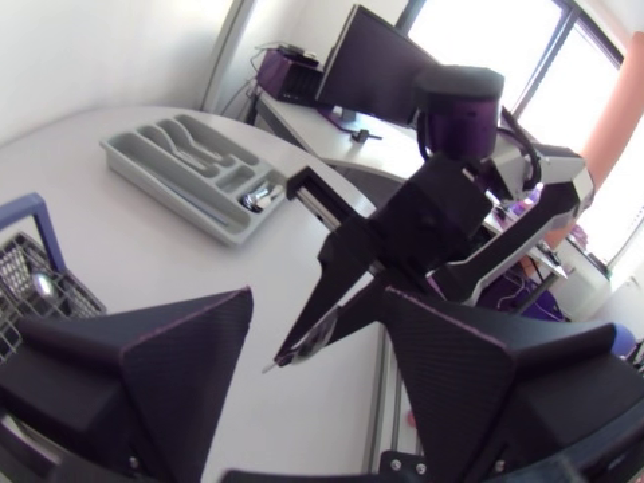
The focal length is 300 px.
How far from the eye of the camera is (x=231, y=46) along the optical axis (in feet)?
2.479

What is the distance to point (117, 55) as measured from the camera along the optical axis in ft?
1.952

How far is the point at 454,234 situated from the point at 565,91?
2.741m

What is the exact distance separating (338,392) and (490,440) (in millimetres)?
387

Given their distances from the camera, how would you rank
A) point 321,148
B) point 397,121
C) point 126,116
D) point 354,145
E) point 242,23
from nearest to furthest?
1. point 126,116
2. point 242,23
3. point 321,148
4. point 354,145
5. point 397,121

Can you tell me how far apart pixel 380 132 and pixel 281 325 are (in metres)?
1.436

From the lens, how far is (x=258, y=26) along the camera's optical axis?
1321 mm

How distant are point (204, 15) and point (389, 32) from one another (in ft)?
2.539

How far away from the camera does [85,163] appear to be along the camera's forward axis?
0.464 meters

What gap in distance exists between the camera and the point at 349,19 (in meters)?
0.949

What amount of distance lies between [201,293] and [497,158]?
397 millimetres

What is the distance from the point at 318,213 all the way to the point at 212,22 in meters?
1.170

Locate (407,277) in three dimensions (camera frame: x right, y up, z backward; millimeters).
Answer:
(52, -22, -180)

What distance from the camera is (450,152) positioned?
166 millimetres

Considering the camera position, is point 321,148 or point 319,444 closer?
point 319,444

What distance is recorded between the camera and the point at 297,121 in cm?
116.2

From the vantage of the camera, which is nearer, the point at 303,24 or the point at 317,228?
the point at 317,228

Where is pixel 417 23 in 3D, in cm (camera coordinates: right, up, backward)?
(72.1, 158.8, -173.8)

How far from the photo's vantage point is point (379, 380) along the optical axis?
0.421 m

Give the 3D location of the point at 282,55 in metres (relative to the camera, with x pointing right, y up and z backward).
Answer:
(-0.176, 0.827, -1.170)

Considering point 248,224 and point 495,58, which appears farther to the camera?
point 495,58

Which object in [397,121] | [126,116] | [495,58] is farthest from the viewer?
[495,58]

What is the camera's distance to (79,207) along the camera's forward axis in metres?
0.394
